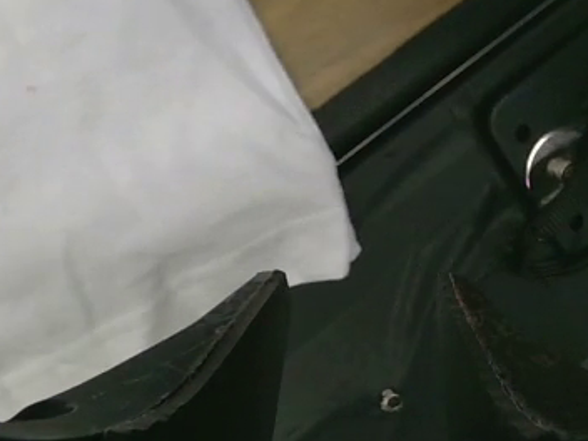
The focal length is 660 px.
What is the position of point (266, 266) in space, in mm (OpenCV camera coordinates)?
(-8, 15, 214)

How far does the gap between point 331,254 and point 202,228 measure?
0.041m

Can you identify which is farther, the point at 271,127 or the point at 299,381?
the point at 299,381

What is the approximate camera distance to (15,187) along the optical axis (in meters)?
0.197

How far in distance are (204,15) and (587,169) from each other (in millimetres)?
137

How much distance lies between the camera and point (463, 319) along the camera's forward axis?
10.5 centimetres

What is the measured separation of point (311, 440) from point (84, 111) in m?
0.131

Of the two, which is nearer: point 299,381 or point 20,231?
point 20,231

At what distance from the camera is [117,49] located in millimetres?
194

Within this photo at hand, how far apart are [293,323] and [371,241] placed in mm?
38

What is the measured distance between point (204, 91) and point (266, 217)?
0.140ft

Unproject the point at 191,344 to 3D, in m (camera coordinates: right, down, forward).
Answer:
(-0.015, 0.019, 0.102)

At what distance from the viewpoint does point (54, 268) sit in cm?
20.4

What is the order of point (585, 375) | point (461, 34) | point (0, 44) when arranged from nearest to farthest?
point (585, 375) → point (0, 44) → point (461, 34)

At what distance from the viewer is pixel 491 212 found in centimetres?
22.6

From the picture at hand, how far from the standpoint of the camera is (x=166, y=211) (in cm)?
20.5

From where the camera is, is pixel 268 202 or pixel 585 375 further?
pixel 268 202

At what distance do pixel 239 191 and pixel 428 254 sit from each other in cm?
7.0

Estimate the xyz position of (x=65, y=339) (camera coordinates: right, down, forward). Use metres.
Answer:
(-0.068, 0.036, 0.209)

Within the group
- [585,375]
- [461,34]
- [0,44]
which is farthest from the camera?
[461,34]

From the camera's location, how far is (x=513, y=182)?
0.732 feet

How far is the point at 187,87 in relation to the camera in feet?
0.650

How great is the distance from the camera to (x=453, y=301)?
0.381 feet
